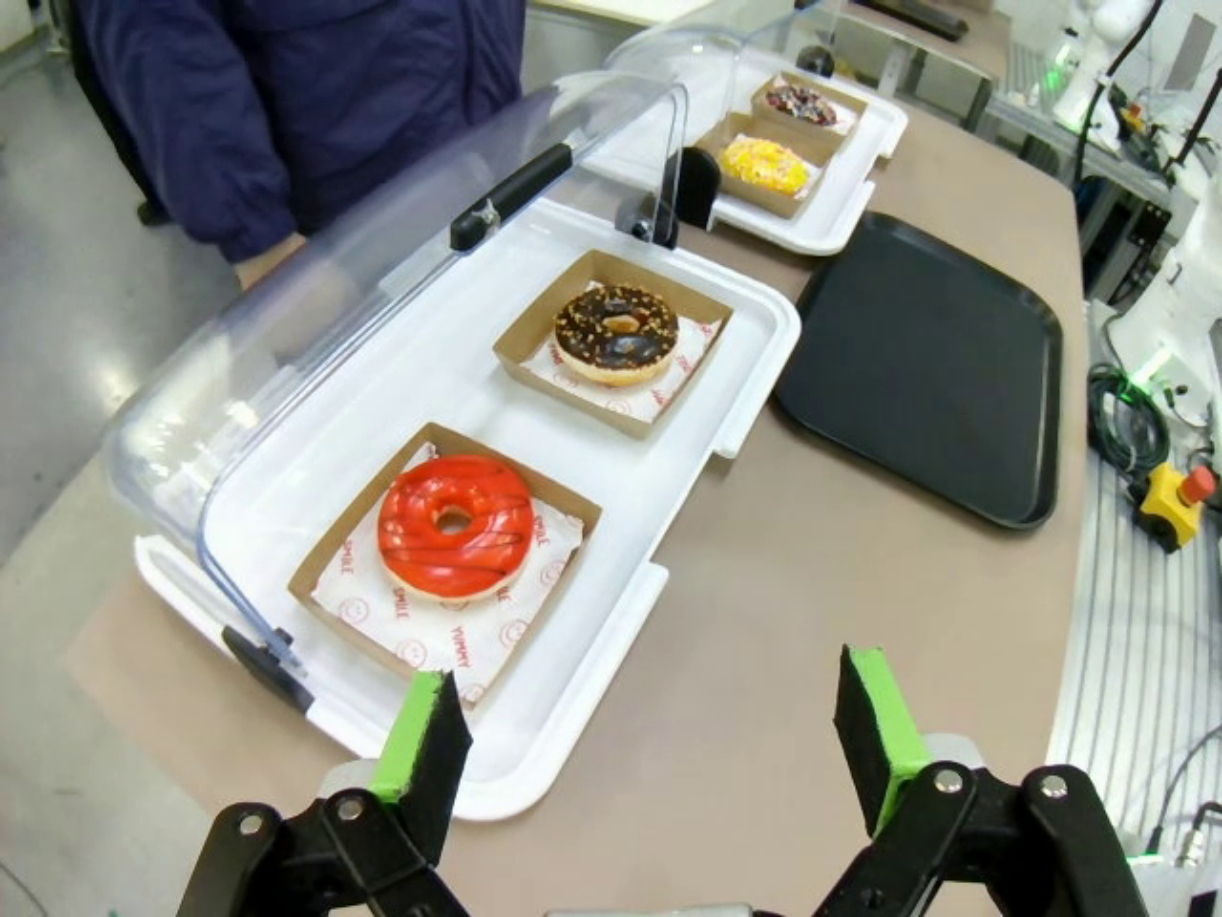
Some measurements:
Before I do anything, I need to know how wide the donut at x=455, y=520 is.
8.9 cm

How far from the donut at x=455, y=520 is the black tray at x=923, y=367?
41.9 cm

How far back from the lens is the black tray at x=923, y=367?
56.4 cm

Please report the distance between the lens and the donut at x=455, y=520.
39.9 cm

